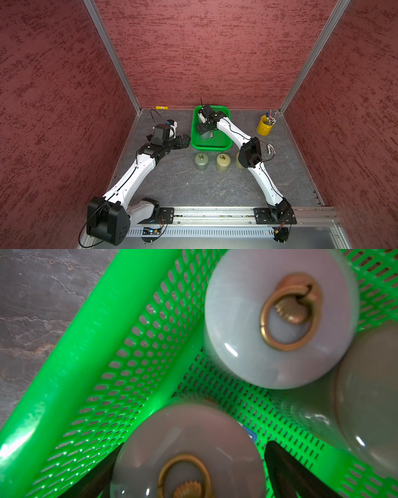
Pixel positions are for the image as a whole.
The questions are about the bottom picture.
1. To grab the bright green plastic basket at (71, 360), do I steer left or right? Tell me briefly.
Left for the bright green plastic basket at (71, 360).
2. camera image wise should i go up or down to be aiming at the bright green plastic basket at (71, 360)
Answer in a sentence.
Move up in the image.
3. What's the fingertip-to-target distance if the target is the tea canister at (187, 442)? Tell me briefly.
36 millimetres, roughly.
